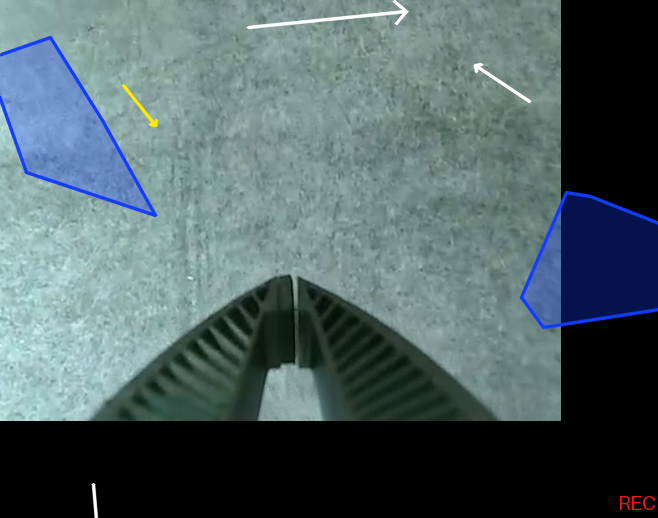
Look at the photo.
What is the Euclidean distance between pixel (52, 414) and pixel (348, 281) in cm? 16.8
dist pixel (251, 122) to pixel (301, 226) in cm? 6.3
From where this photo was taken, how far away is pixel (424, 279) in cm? 27.4
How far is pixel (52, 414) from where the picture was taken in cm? 30.6
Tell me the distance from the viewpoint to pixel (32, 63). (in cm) 34.3
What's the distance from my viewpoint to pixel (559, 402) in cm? 25.2
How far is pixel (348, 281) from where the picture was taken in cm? 28.3
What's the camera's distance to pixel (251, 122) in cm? 30.6
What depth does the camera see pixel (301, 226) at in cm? 29.2
